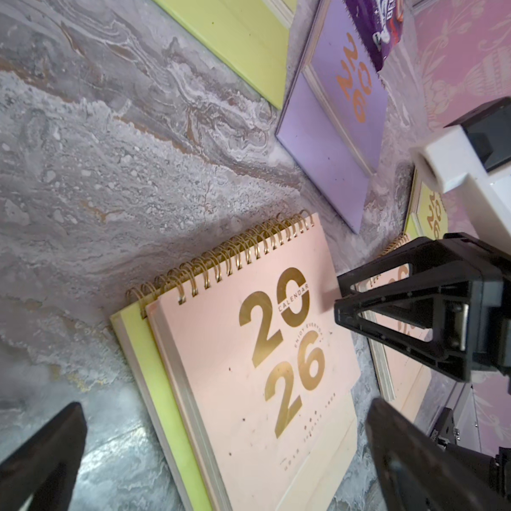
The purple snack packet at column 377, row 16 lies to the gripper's right.
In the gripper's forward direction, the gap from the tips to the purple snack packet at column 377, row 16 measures 0.367 metres.
